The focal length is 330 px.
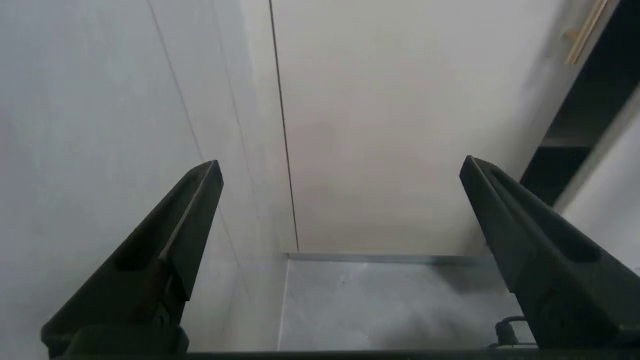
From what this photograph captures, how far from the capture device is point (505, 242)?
10.0cm

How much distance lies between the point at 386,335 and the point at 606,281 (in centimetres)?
72.1

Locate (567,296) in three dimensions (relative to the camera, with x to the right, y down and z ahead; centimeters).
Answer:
(5.8, 2.6, 7.5)

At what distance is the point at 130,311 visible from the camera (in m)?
0.07

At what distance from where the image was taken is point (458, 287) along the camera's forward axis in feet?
2.57

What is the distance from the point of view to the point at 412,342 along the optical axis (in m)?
0.71

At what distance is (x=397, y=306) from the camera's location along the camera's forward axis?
0.76 meters

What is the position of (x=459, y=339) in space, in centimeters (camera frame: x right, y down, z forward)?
(30.5, 33.8, 70.6)

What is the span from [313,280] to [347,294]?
88 millimetres

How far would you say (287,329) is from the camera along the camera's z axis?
0.73 m

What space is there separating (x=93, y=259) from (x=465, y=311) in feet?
2.51

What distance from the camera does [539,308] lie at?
0.280ft

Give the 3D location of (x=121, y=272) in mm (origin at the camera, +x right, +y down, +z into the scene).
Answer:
(-47, 21, 78)

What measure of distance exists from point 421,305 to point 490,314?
0.510ft

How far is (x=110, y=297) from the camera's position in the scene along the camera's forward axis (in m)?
0.07

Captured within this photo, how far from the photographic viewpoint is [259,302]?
1.919 feet

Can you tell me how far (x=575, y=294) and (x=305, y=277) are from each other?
0.77m
